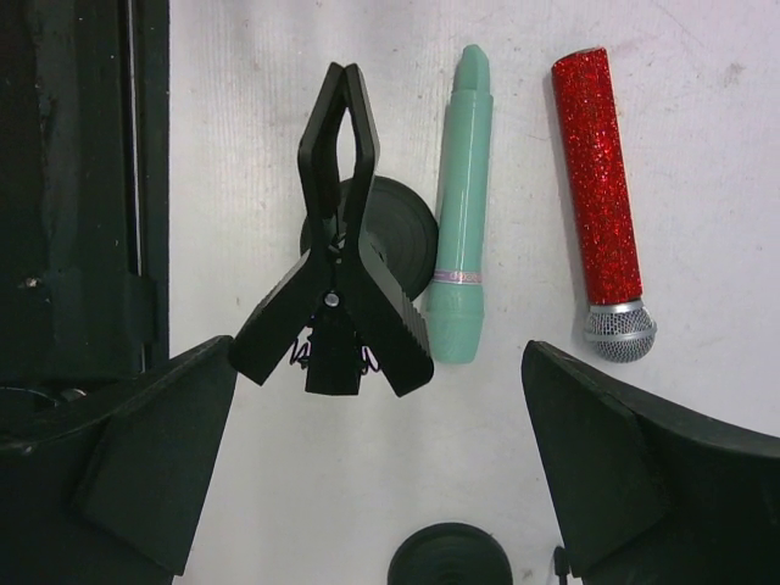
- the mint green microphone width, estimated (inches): 1.3
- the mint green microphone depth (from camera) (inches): 14.0
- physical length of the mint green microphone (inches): 9.3
